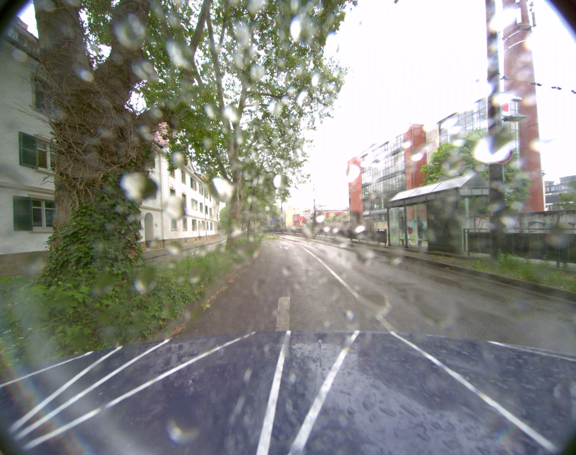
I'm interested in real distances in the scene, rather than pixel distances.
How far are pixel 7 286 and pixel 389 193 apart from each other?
4279cm

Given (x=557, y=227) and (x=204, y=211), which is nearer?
(x=557, y=227)

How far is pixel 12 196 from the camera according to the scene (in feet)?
28.8

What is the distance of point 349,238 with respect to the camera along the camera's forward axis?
17.7 m

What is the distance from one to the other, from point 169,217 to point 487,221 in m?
27.8

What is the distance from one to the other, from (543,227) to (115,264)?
1972 centimetres

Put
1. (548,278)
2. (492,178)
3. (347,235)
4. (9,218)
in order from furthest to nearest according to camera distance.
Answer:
(492,178), (347,235), (9,218), (548,278)

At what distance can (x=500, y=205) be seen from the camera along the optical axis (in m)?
22.5

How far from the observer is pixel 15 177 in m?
8.89

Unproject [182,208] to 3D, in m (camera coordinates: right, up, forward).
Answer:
(-12.98, 2.54, 24.54)

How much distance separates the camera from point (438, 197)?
8.40 m

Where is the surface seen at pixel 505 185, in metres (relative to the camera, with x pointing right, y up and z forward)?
(23.58, 4.79, 22.06)

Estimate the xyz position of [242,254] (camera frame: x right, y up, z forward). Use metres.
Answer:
(-2.11, -1.14, 9.20)

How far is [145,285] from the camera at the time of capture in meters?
3.44

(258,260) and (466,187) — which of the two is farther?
(258,260)

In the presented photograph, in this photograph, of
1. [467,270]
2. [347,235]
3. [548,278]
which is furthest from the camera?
[347,235]

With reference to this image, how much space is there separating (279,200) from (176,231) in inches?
492

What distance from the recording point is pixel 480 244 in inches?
272

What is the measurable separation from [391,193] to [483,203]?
541 inches

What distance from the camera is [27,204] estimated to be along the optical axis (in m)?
9.23

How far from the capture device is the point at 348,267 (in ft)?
26.5

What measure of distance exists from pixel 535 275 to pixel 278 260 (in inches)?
336

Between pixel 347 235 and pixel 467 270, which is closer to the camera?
pixel 467 270
